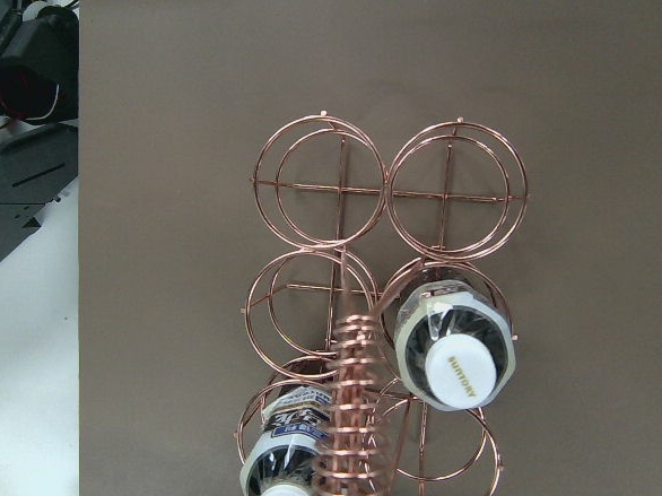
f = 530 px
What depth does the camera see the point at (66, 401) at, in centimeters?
~61.6 cm
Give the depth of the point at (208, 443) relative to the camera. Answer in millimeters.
~487 mm
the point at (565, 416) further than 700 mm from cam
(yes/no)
no
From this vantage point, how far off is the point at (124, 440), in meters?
~0.500 m
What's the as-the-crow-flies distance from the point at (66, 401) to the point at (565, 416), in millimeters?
~538 mm
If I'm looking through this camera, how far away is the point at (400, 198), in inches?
~17.6 in
